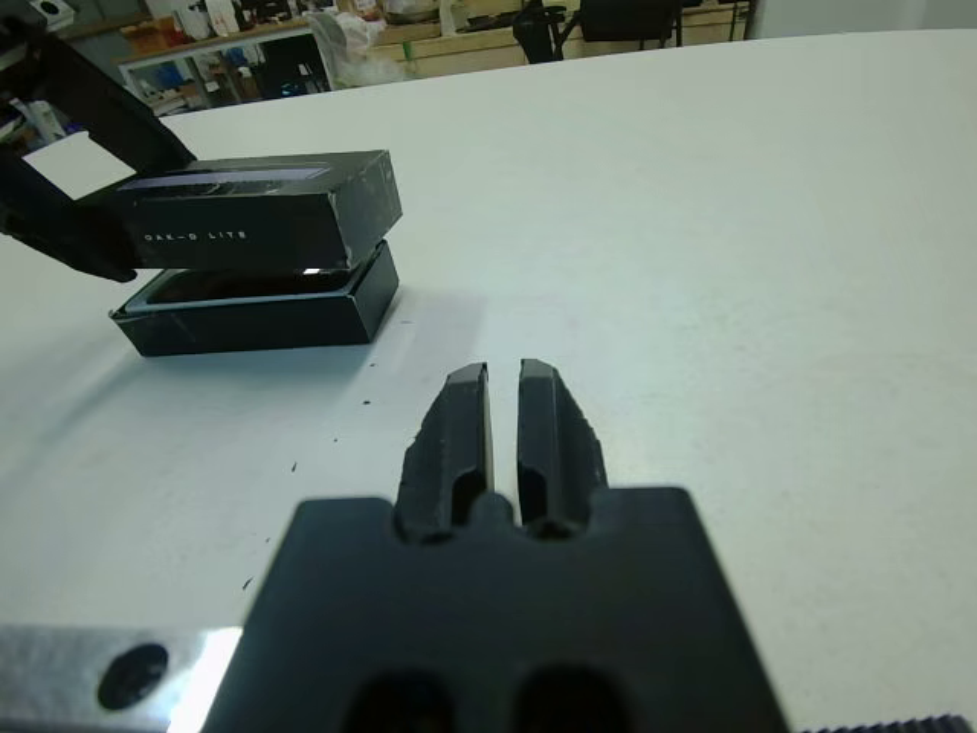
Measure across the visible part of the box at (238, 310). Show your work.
Real size ≈ 13.5 cm
Edges: (119, 326), (396, 289)
Size in the image = sqrt((396 - 119)^2 + (326 - 289)^2) = 279 px
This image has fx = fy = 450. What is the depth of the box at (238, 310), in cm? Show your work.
Distance = focal length * real size / size in the image = 450 * 13.5 / 279 = 21.8 cm
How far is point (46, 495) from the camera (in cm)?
17.7
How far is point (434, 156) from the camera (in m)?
0.389
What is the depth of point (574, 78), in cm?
52.0
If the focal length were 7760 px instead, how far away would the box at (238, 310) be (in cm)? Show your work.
Distance = focal length * real size / size in the image = 7760 * 13.5 / 279 = 375.5 cm
